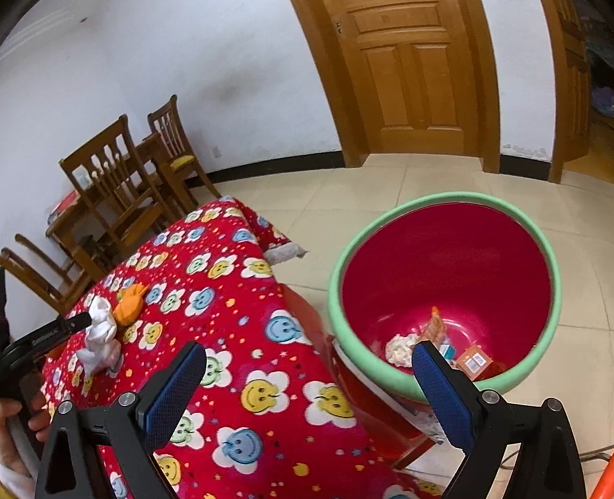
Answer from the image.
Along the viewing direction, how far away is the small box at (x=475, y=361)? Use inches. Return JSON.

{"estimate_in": 11.3}

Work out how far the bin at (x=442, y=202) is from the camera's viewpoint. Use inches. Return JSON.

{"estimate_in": 11.4}

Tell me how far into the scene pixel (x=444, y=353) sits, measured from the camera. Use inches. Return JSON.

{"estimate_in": 13.2}

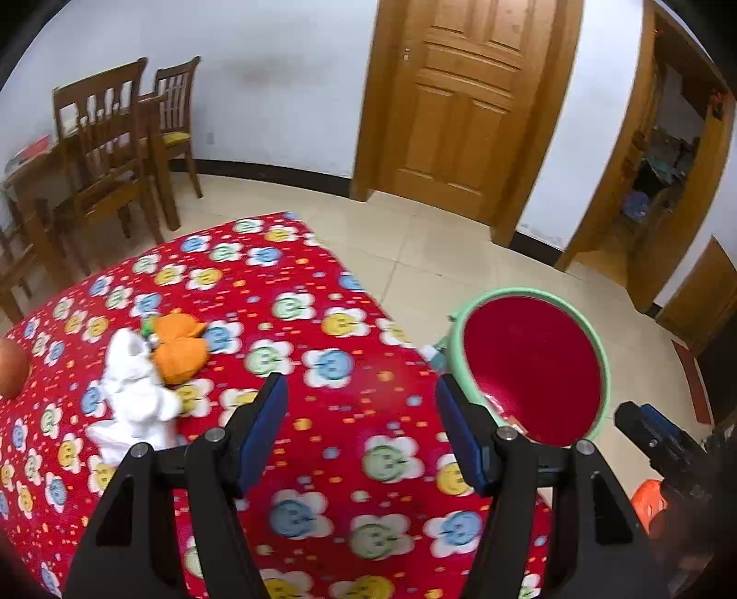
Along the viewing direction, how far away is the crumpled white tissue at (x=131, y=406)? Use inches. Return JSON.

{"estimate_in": 5.0}

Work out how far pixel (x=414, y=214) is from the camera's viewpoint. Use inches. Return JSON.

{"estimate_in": 62.8}

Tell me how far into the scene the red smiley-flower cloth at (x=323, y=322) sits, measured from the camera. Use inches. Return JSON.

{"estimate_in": 9.8}

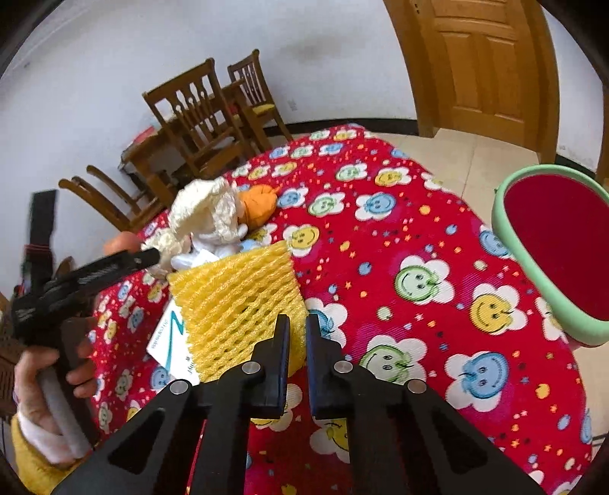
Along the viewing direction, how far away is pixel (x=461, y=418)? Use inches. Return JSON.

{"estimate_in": 1.8}

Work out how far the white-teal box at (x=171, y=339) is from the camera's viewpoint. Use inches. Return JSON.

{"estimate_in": 5.4}

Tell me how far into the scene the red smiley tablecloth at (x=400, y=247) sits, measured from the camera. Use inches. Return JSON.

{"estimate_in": 6.2}

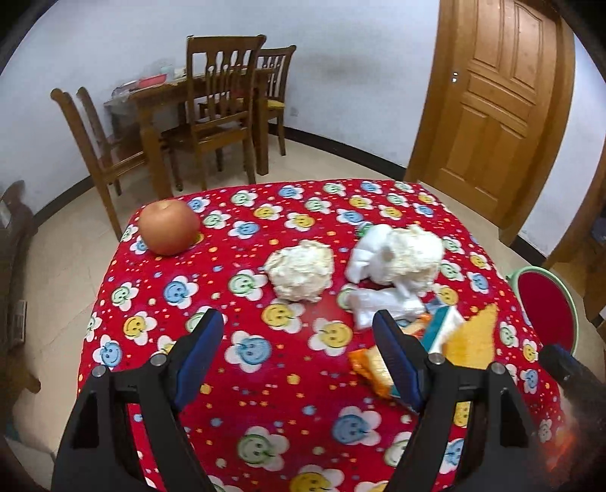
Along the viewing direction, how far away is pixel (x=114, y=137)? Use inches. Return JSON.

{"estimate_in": 48.6}

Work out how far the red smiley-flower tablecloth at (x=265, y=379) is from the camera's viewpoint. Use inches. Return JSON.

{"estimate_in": 6.6}

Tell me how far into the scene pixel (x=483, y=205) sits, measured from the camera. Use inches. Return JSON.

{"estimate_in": 54.1}

